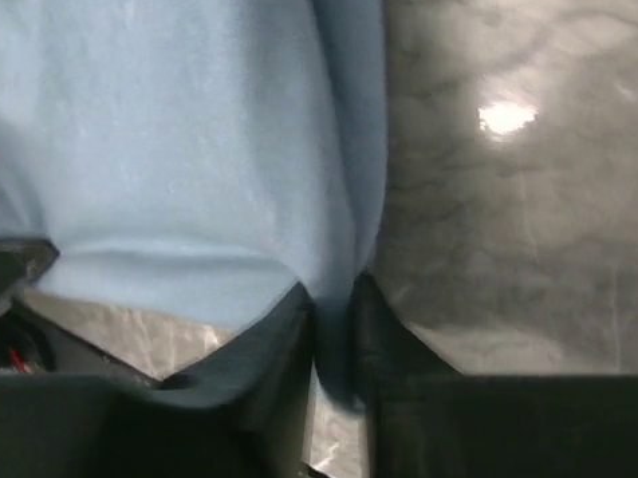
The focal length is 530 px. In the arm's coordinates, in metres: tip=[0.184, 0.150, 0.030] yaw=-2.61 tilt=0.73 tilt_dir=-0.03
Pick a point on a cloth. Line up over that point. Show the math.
Cloth: pixel (172, 64)
Spot straight below the gripper: (377, 255)
Error right in the picture: about -0.083 m
Error up in the picture: about 0.048 m
Picture right, in the arm's axes = (cos(yaw), sin(yaw)) = (cos(-2.61), sin(-2.61)) = (-0.862, -0.507)
Picture up, in the arm's axes = (-sin(yaw), cos(yaw)) = (0.507, -0.862)
Move = error right * picture right + error up * picture up = -0.083 * (-0.862, -0.507) + 0.048 * (0.507, -0.862) = (0.096, 0.001) m
Target = tip + move = (0.184, 0.150) + (0.096, 0.001) = (0.280, 0.151) m
Length of the move = sqrt(0.096^2 + 0.001^2) = 0.096 m
Lined up to begin with (within 0.02 m)? 0.096 >= 0.02, so no
